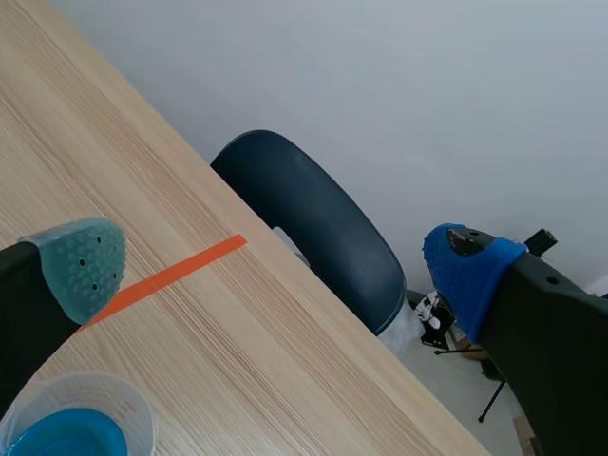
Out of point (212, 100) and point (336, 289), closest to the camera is point (336, 289).
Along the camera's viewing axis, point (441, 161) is 1418 mm out.
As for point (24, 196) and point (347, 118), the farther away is point (347, 118).
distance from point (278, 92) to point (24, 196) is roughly 839 mm
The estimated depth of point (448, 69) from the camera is 1145 mm.
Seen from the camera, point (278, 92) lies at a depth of 1132 mm.
